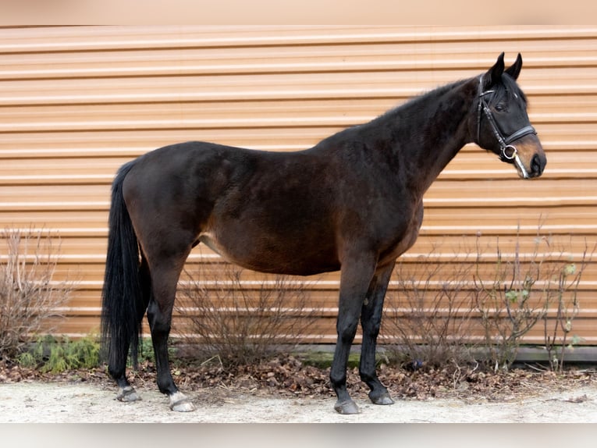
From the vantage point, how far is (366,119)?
602cm

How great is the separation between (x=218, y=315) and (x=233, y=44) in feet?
8.81

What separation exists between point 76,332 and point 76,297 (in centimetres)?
36

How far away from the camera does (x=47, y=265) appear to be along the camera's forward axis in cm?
610

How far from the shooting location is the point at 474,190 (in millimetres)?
5958

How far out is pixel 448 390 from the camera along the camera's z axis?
5161 mm

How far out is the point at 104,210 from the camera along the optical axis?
619 cm

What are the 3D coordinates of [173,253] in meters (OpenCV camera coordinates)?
(-0.95, 0.22, 4.65)

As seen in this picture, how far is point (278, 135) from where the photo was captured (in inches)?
239

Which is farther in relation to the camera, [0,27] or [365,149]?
[0,27]

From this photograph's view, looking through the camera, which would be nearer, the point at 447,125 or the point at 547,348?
the point at 447,125

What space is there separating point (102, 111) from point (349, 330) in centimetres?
344

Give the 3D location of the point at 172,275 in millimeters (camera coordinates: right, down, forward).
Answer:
(-960, 388, 4660)

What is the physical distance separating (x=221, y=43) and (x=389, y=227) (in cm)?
282

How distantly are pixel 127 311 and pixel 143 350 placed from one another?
3.81ft

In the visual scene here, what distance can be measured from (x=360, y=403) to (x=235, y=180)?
2.01 meters

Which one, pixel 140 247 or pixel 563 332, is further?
pixel 563 332

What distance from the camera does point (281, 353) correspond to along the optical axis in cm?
575

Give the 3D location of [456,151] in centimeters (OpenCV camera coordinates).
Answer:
(123, -56, 478)

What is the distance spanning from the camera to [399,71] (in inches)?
237

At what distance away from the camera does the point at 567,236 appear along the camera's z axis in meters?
5.90
